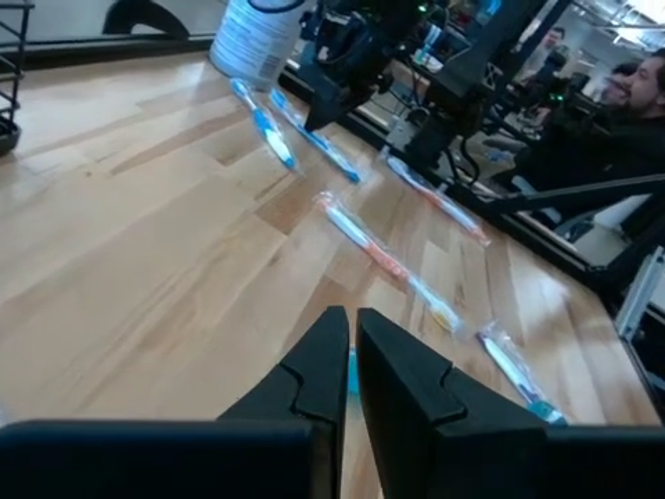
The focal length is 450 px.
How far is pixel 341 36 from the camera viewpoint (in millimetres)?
505

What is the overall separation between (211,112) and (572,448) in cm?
53.1

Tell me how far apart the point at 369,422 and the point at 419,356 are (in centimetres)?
2.1

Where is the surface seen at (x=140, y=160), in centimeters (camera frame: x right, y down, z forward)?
(-16.4, -7.6, 37.5)

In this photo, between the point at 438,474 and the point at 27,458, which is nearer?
the point at 27,458

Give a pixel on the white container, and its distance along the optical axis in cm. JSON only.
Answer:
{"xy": [256, 33], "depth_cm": 60.1}

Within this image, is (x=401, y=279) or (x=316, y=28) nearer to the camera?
(x=401, y=279)

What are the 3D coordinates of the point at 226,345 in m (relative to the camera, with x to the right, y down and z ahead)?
(-0.067, 0.060, 0.278)

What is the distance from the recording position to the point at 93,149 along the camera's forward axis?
0.353m

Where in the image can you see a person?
(637, 103)

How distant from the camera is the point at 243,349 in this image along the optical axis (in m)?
0.283

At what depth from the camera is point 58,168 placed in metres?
0.315

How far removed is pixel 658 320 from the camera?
746 millimetres

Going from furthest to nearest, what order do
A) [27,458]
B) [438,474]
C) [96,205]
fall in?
[96,205] → [438,474] → [27,458]

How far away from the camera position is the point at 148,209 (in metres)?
0.334

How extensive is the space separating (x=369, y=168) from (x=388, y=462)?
58.5cm

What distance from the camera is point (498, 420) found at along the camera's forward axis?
58 mm

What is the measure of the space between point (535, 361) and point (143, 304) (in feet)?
1.278

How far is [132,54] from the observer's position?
1.705ft
